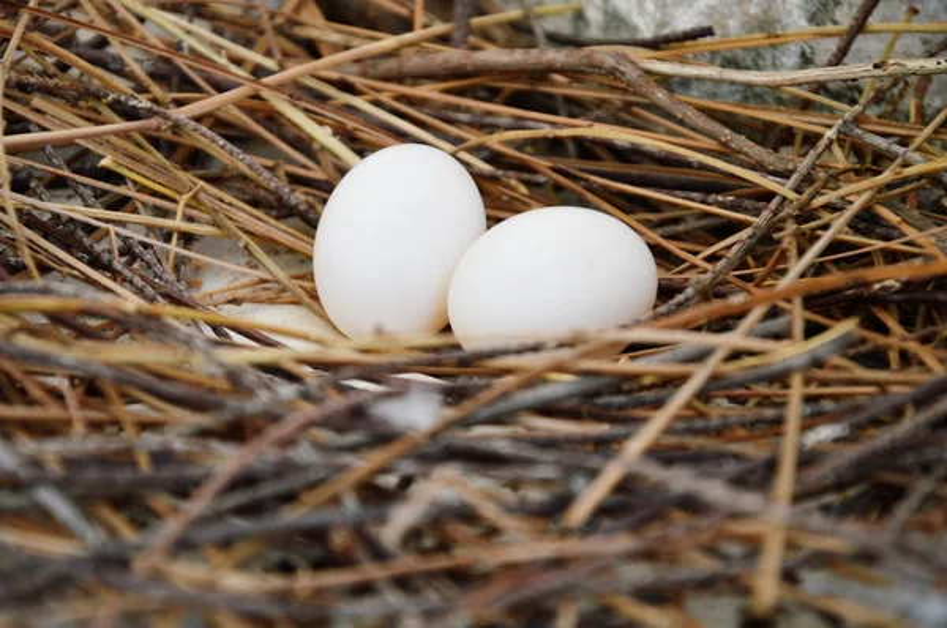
farther from lens, the white egg at (551, 278) or the dry plant stem at (575, 65): The dry plant stem
the white egg at (551, 278) estimated length: 3.7 cm
the dry plant stem at (575, 65) physical width: 0.4 cm
